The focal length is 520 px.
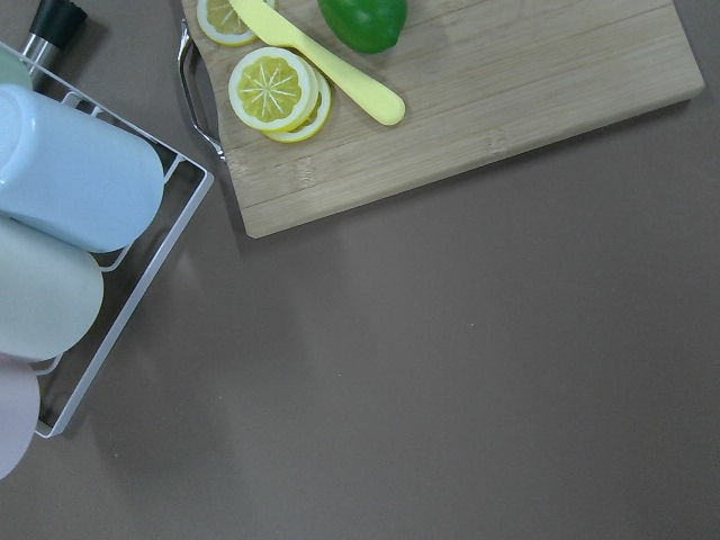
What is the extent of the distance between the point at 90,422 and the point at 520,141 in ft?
1.204

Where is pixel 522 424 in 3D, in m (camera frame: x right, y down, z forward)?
(0.111, 0.104, 0.358)

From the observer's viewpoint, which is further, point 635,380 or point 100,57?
point 100,57

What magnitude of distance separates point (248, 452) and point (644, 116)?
36.5 cm

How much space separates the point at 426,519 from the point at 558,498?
90 millimetres

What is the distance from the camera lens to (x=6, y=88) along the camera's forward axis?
237mm

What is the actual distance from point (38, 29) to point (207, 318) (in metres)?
0.247

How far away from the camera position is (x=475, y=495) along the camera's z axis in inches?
14.06

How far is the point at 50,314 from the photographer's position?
0.279 metres

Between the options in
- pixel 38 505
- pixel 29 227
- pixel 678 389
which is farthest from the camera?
pixel 38 505

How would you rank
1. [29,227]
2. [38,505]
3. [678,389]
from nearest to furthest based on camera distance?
[29,227] < [678,389] < [38,505]

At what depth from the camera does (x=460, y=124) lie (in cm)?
36.0

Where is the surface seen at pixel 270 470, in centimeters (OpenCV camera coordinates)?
(-6.4, 14.0, 37.0)

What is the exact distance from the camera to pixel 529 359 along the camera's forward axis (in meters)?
0.360

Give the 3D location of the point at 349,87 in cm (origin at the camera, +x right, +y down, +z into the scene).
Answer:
(-0.8, -12.8, 36.1)

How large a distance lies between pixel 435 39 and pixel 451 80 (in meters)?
0.031

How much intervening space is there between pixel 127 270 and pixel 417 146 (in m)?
0.230

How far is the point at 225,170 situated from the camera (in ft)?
1.269

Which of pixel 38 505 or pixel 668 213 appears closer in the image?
pixel 668 213

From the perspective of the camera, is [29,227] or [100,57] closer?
[29,227]

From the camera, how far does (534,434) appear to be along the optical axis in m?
0.356

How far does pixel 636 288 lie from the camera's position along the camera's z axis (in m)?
0.357

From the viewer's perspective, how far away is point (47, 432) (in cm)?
38.1
